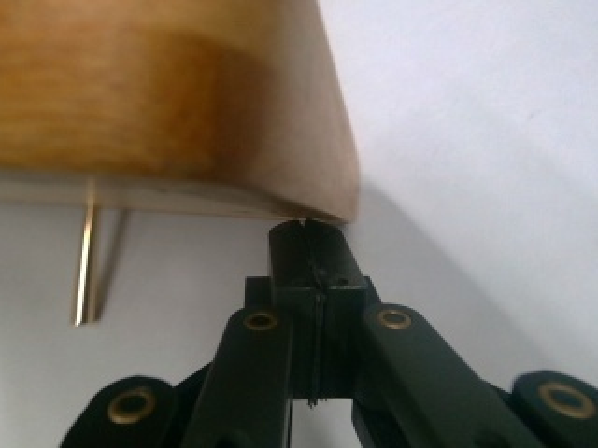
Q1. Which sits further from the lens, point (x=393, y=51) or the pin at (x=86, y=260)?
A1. point (x=393, y=51)

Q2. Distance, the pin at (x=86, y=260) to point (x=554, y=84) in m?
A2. 0.179 meters

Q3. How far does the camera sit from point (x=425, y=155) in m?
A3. 0.143 meters

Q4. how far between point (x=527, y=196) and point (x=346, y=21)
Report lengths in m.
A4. 0.104 meters

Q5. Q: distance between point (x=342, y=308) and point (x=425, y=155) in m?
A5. 0.084 meters

